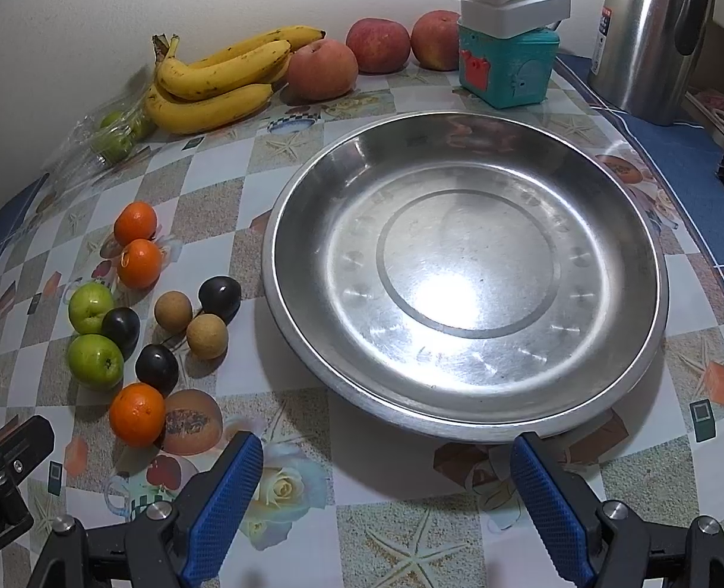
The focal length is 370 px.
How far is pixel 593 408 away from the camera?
127mm

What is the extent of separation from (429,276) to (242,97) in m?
0.29

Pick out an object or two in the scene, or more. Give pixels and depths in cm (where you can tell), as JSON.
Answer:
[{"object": "steel flask", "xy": [650, 20]}, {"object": "power strip", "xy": [516, 10]}, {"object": "empty steel basin", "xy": [612, 382], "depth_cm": 13.2}]

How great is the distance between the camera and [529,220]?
8.88 inches

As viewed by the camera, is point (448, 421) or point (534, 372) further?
point (534, 372)

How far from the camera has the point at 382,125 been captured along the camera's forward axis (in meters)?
0.25

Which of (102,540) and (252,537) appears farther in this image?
(252,537)

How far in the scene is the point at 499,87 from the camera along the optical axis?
0.935ft

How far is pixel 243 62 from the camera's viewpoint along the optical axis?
12.42 inches

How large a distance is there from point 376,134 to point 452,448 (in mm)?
214

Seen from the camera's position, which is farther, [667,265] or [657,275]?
[667,265]

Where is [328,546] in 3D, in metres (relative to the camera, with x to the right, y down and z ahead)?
(-0.018, 0.117, 0.141)

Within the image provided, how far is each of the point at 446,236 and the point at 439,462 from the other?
0.14m

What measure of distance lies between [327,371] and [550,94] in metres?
0.38

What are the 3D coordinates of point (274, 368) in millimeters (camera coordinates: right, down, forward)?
(-49, 40, 195)

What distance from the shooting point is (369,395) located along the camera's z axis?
5.75 inches

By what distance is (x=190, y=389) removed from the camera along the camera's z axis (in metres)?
0.20

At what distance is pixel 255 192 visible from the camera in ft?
0.90
